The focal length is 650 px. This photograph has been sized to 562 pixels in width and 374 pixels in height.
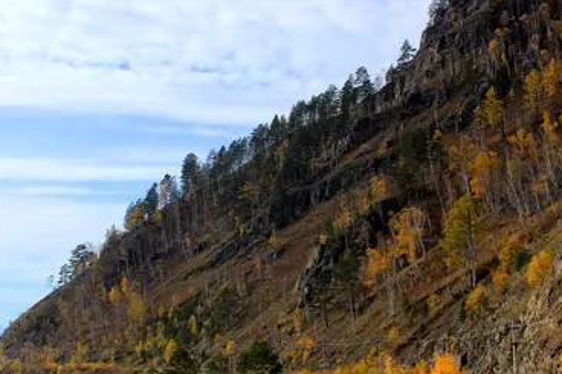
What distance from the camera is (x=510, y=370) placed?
7275cm

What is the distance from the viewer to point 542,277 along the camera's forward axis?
80575mm

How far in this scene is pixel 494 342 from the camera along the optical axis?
3108 inches

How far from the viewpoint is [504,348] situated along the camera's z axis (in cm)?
7614

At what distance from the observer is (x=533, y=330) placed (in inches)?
2837

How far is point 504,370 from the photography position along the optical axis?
73.8 metres

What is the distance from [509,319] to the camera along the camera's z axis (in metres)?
79.2

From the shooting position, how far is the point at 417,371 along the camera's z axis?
5580 centimetres

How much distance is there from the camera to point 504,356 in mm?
75293
